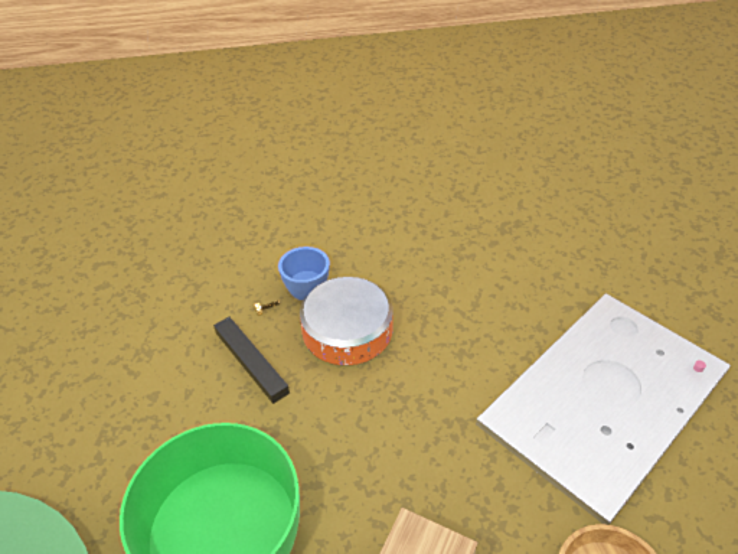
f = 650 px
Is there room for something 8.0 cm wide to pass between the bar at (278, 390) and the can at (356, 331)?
no
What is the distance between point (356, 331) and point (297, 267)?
12.1 cm
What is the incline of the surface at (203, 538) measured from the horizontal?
0 deg
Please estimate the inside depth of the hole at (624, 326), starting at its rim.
0.4 cm
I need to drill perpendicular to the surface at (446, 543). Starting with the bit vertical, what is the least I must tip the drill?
0 deg
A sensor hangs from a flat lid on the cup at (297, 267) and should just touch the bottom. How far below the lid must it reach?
2.6 cm
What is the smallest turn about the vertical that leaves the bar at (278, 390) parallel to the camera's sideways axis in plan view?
52 deg
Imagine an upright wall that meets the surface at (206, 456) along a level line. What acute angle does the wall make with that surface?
11 deg
